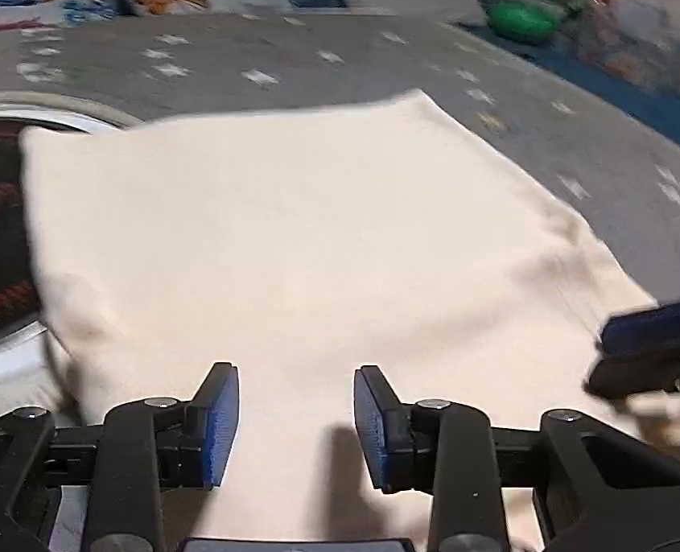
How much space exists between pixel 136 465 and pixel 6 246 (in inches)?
8.39

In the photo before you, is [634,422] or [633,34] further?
[633,34]

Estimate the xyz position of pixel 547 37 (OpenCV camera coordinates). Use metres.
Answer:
(0.802, -0.887, 2.052)

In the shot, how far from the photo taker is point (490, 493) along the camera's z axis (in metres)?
0.076

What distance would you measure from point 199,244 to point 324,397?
0.104 m

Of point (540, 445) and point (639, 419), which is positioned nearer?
point (540, 445)

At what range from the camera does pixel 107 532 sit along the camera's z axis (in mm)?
64

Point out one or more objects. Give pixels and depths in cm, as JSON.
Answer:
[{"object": "cream garment", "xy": [294, 247], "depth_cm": 27.1}, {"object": "grey star-patterned table cover", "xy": [213, 62], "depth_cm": 47.4}]

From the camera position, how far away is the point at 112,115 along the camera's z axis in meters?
0.367

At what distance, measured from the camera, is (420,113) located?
410mm

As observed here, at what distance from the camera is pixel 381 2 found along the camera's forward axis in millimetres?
2045

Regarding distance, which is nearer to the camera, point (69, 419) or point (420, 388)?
point (69, 419)

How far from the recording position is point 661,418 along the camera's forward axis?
0.212 m

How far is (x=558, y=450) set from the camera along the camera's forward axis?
88 mm

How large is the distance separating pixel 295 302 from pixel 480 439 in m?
0.153

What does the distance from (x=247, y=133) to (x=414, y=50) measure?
317 mm

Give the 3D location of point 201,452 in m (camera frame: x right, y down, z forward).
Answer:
(-0.024, 0.032, 0.103)

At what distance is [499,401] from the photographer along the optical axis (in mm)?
209
